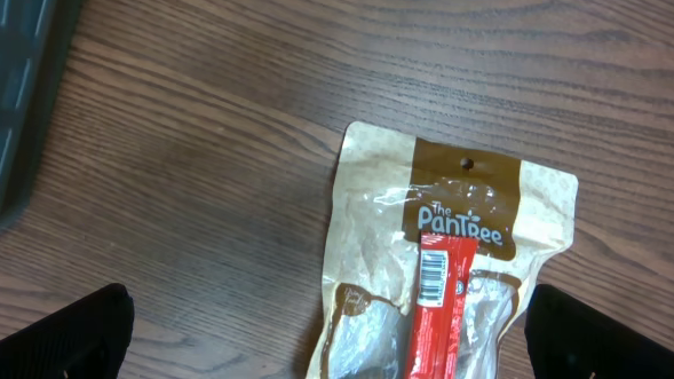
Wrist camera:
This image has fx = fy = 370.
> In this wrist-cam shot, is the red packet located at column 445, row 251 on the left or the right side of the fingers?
right
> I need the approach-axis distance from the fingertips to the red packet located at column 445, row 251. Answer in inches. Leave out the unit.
4.0
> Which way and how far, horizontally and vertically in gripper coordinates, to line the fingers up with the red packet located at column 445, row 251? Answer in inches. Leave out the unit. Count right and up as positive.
[2.8, -2.4]
